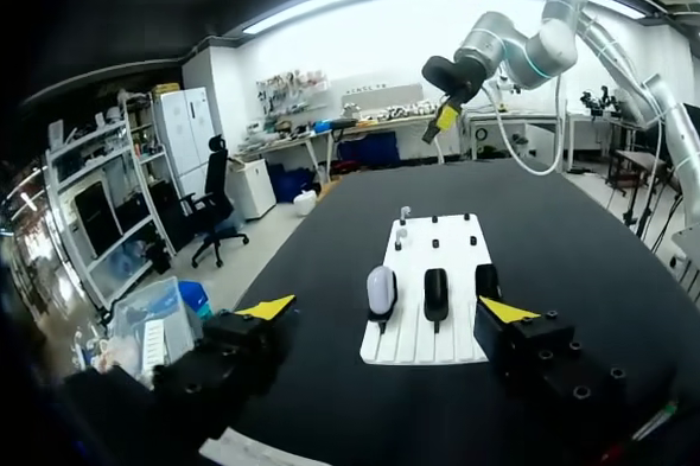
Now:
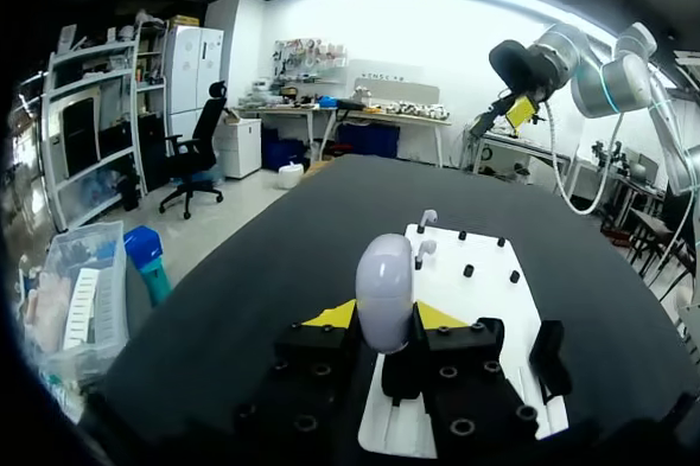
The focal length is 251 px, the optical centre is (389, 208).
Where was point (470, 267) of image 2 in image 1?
[436, 241]
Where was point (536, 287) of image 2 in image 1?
[495, 244]
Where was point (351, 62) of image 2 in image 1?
[333, 83]
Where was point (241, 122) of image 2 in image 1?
[247, 167]
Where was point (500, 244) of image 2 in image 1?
[466, 218]
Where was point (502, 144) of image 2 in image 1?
[493, 121]
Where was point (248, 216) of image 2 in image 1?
[276, 249]
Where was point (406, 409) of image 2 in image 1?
[389, 335]
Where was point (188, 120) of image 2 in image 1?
[196, 177]
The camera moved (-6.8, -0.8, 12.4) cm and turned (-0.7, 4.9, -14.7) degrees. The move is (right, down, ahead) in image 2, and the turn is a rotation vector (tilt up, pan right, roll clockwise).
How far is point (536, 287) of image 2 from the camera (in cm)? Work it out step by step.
Same point in image 1: (495, 244)
Lens distortion: too large to triangulate
Depth ≈ 26.8 cm
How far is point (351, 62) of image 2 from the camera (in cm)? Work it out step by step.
Same point in image 1: (333, 83)
Lens distortion: too large to triangulate
Depth ≈ 274.0 cm
